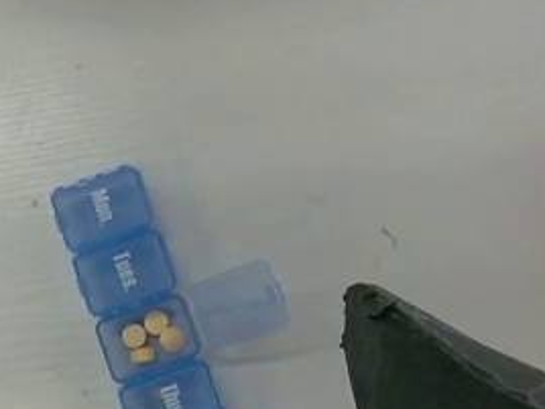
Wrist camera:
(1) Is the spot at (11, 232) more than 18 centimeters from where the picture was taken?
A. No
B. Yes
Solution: B. Yes
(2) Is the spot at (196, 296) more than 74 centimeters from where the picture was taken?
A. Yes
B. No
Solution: B. No
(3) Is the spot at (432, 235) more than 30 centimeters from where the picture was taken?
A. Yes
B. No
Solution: A. Yes
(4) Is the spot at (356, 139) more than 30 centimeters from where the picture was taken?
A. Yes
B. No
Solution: A. Yes
